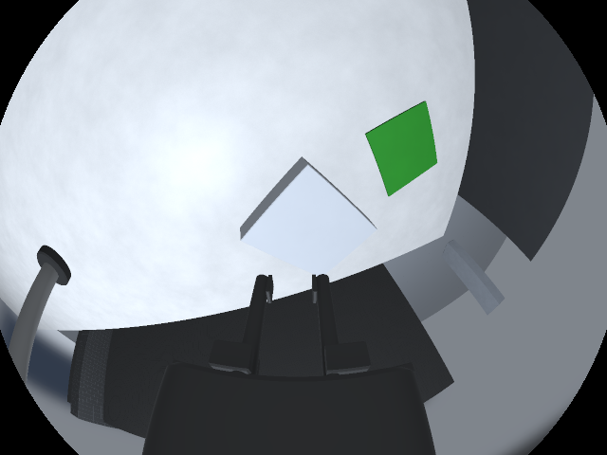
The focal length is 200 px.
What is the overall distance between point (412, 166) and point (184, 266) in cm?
34.6

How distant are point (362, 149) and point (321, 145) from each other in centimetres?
5.1

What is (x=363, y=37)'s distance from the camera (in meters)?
0.126

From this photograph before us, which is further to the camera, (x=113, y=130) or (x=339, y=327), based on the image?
(x=339, y=327)

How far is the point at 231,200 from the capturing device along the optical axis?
0.206m

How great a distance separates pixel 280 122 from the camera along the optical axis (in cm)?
17.0

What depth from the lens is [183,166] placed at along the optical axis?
0.167 metres

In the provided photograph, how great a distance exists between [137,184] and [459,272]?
2385mm

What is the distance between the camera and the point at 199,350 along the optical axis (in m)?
0.592

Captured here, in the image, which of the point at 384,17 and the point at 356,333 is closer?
the point at 384,17

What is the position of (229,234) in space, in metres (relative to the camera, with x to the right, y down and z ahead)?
(-0.091, 0.009, 0.232)

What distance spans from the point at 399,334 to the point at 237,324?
1.927 ft

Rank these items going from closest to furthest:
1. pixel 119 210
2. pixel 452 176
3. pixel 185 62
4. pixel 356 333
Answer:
1. pixel 185 62
2. pixel 119 210
3. pixel 452 176
4. pixel 356 333

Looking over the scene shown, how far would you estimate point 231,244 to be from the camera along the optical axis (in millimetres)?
242

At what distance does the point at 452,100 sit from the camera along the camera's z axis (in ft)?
0.602

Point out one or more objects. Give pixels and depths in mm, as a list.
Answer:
- box [306, 222]: 219 mm
- tile [403, 147]: 214 mm

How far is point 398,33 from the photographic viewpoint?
124 mm

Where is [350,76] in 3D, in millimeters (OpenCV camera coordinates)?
(46, -149, 153)
